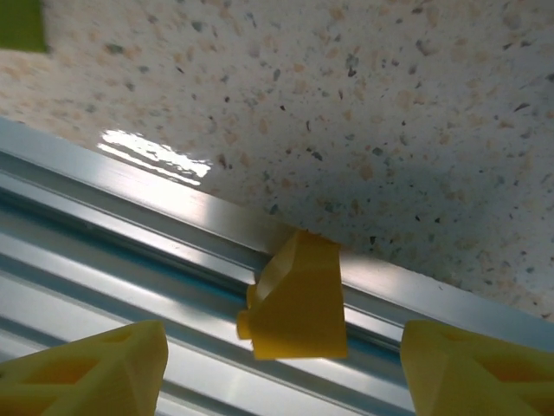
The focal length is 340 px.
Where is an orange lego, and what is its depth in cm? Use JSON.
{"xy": [299, 299], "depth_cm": 9.7}
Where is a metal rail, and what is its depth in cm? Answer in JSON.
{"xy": [130, 225], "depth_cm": 12.1}
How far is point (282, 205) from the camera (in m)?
0.101
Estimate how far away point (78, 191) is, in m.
0.117
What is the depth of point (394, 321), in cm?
11.7
